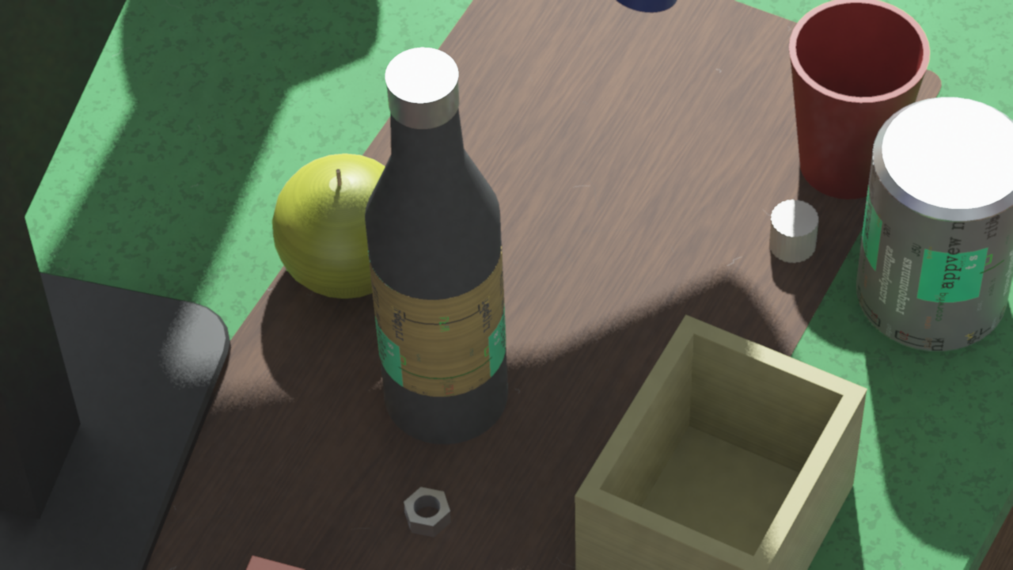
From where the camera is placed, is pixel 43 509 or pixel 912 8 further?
pixel 912 8

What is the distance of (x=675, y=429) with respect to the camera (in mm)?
1269

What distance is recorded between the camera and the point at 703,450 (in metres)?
1.28

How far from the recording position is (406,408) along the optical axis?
127.8cm

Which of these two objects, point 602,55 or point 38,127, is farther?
point 602,55

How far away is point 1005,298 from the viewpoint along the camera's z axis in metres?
1.31

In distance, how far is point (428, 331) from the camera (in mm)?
1219

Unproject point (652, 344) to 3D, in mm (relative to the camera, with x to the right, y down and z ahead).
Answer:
(71, 29, 1324)

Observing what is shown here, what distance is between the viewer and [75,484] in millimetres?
1272

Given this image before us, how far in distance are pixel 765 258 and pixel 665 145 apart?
0.09m

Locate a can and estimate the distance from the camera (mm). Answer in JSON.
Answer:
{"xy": [939, 225], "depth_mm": 1236}

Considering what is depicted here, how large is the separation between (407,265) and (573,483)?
157 millimetres

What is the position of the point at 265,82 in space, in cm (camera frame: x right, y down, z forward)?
(-12.7, -10.7, 143.4)

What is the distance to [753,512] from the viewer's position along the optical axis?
1.26m

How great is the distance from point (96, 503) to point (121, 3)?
0.24m

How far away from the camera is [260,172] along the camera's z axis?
139.7 centimetres

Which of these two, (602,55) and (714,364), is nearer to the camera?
(714,364)

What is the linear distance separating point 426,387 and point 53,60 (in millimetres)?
227

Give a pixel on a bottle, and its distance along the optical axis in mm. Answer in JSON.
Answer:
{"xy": [436, 263], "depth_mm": 1181}
